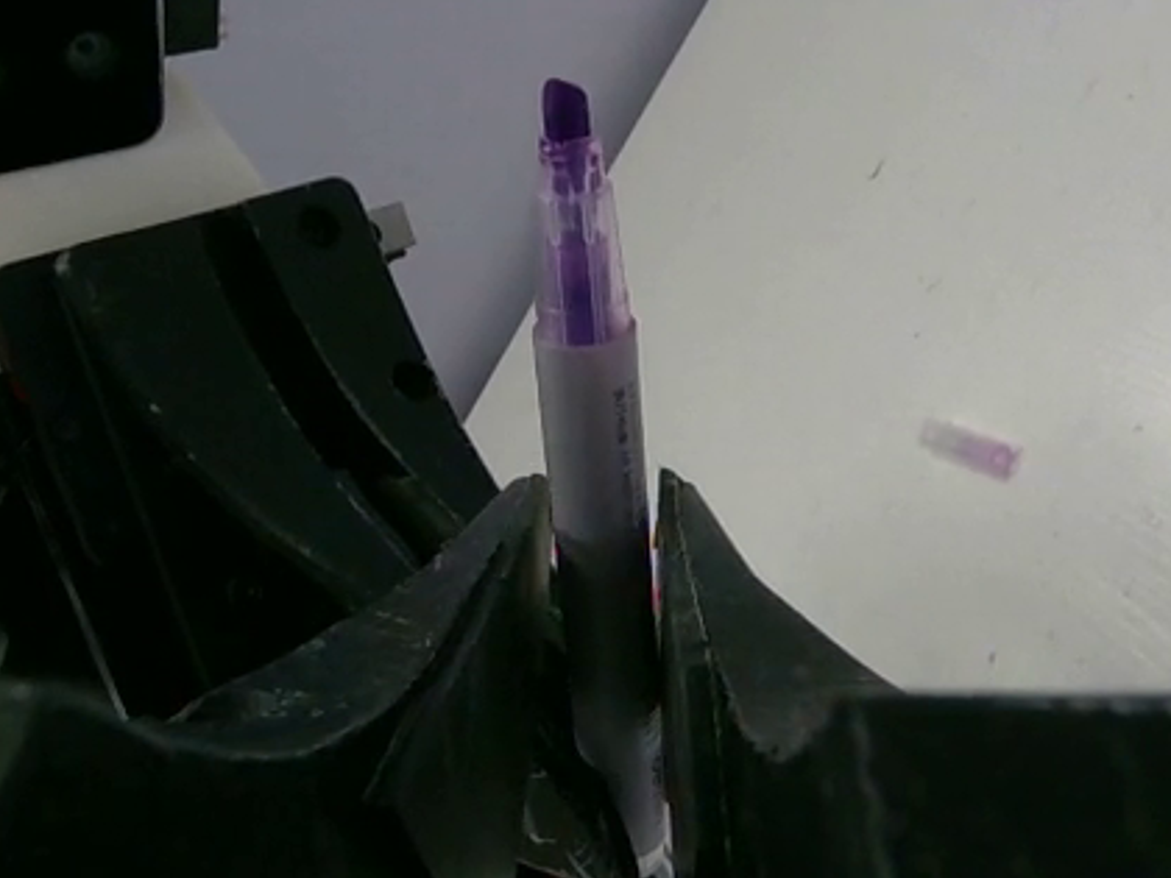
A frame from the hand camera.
the purple pen at column 589, row 360 depth (from camera):
13cm
